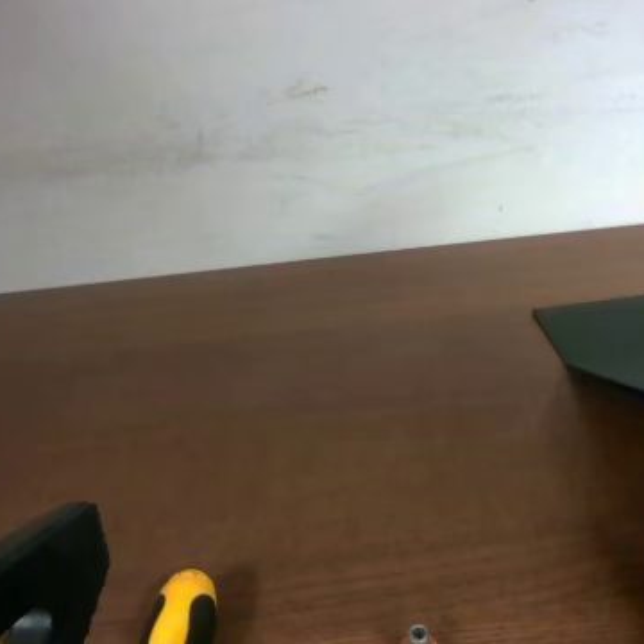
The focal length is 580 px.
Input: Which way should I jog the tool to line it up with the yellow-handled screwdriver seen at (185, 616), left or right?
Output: Left
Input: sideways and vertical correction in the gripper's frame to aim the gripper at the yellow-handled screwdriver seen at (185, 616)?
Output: Left by 8.1 centimetres, then down by 14.0 centimetres
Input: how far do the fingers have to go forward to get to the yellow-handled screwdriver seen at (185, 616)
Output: 8.9 centimetres
